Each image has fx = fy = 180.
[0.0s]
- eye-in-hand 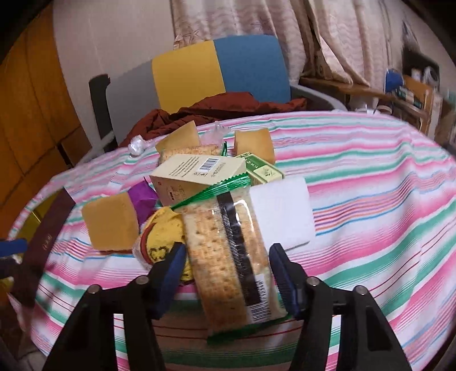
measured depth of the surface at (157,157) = 338 mm.
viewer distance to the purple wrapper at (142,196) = 185 mm.
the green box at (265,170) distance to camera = 188 mm.
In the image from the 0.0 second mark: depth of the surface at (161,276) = 77 mm.
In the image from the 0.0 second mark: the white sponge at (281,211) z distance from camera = 136 mm.
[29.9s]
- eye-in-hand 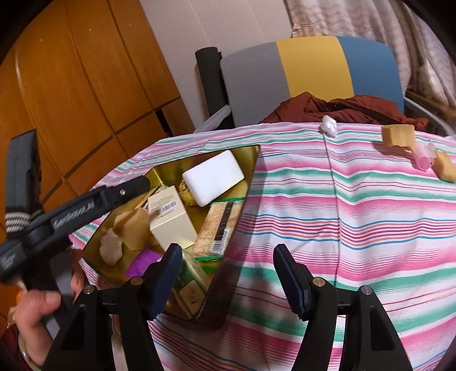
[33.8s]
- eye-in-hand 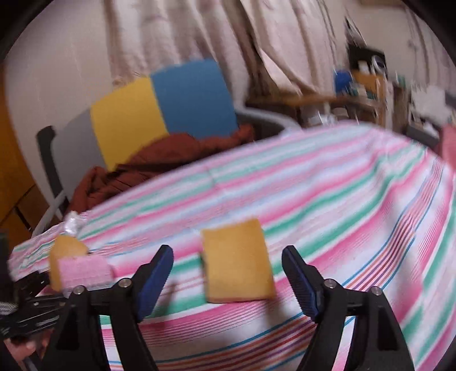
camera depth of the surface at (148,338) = 109 mm.
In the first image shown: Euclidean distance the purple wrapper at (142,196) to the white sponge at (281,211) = 150 mm.
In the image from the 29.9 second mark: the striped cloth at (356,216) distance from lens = 179 mm.
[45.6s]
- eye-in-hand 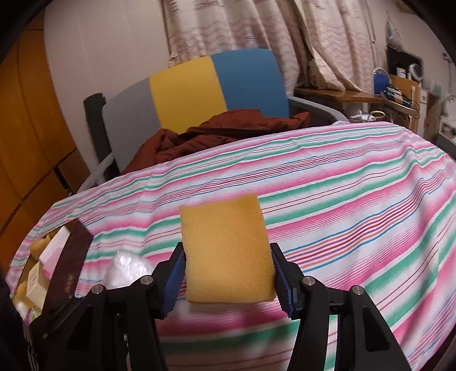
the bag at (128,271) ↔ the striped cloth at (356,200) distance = 289 mm.
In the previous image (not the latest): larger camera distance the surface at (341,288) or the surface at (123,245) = The surface at (123,245).
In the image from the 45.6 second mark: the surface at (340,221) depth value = 188 mm.
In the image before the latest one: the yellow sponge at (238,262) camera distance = 133 mm.
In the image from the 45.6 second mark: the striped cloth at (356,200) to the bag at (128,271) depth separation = 85 mm.
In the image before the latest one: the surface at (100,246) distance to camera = 220 mm.
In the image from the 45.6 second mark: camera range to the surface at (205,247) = 103 mm.
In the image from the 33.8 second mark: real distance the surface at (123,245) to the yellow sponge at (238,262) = 177 mm.
